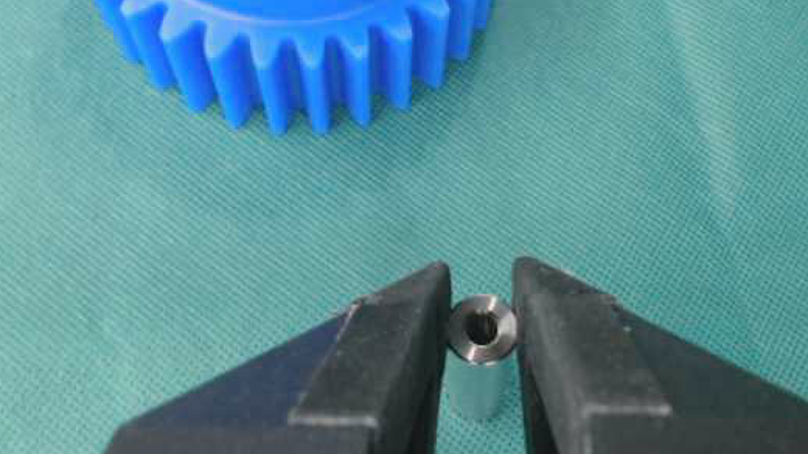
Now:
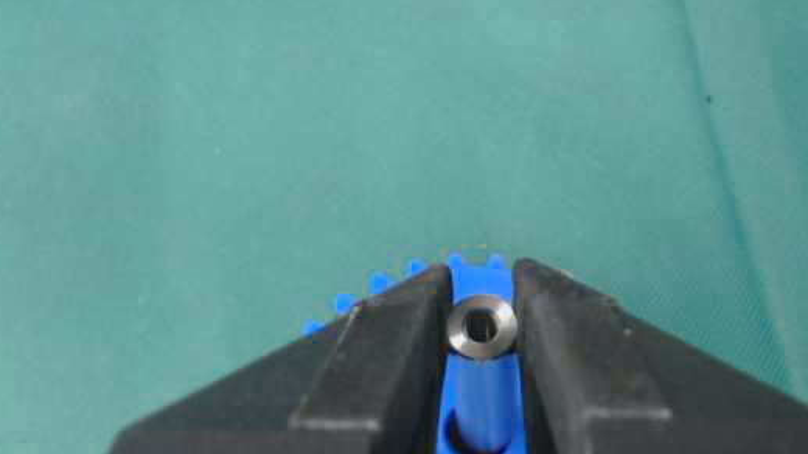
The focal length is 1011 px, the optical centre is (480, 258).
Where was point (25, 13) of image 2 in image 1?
out of view
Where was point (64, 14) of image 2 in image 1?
out of view
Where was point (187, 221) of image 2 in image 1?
out of view
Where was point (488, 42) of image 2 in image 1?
out of view
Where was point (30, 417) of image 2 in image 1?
out of view
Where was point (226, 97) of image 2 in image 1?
out of view
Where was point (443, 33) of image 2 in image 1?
out of view
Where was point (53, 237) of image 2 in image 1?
out of view
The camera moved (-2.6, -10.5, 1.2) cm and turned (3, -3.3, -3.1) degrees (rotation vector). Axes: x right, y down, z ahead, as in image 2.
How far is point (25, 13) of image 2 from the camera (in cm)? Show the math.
Same point in image 1: out of view, so can't triangulate
Depth by eye: about 27.0 cm
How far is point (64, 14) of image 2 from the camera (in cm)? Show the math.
Same point in image 1: out of view, so can't triangulate
Depth by eye: about 26.9 cm
